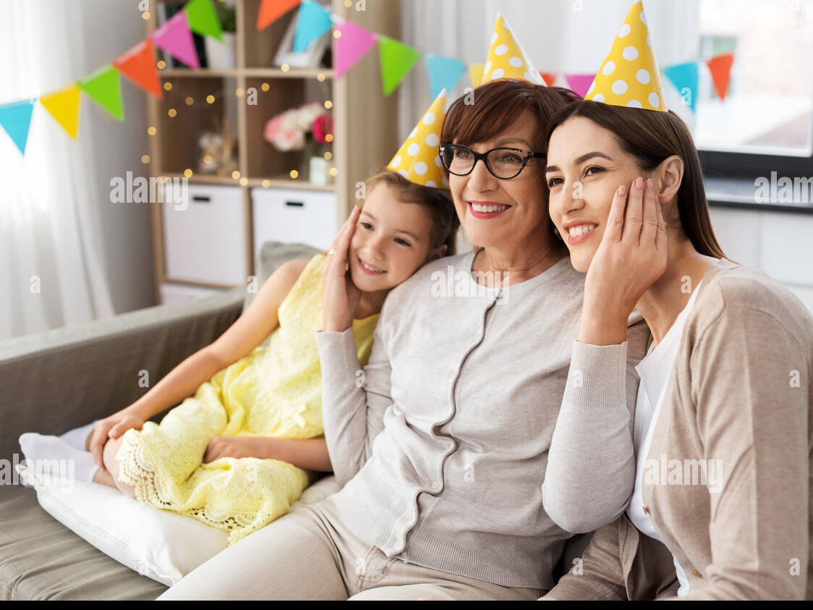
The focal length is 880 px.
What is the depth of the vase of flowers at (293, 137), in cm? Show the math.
Edges: (314, 101), (314, 184)
True size ≈ 31.7 cm
Size in pixels = 184 - 101 = 83 px
Depth = focal length · true size / size in pixels = 880 · 31.7 / 83 = 336.1 cm
